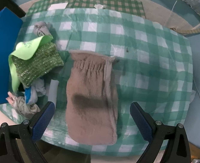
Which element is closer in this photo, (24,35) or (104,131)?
(104,131)

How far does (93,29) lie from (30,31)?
0.22 meters

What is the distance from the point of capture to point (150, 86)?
204 millimetres

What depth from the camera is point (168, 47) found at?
0.21m

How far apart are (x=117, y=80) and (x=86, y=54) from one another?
0.10 metres

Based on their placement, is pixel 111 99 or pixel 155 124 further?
pixel 111 99

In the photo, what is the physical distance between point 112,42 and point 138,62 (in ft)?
0.26

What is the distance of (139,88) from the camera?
20.4 centimetres

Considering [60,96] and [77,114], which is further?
[60,96]

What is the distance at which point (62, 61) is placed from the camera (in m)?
0.19

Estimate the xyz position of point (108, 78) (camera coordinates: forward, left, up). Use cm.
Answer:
(15.1, -1.3, 0.4)

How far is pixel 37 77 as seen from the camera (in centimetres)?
15.8

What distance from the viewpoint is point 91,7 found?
1.784 feet

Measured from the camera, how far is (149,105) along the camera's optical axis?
0.20 meters

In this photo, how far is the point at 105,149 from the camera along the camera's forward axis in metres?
0.20

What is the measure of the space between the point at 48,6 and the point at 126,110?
102.0 cm

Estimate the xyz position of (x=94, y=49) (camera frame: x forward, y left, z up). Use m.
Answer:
(0.206, 0.012, 0.073)

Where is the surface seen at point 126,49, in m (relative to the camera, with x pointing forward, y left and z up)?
(0.206, -0.064, 0.075)

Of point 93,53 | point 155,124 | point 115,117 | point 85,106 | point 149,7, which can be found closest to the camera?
point 155,124

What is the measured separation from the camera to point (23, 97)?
160 mm

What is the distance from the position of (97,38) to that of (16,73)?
0.21m

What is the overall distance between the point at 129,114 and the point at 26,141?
20.8 centimetres

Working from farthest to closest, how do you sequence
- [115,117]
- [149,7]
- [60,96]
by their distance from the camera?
[149,7], [60,96], [115,117]
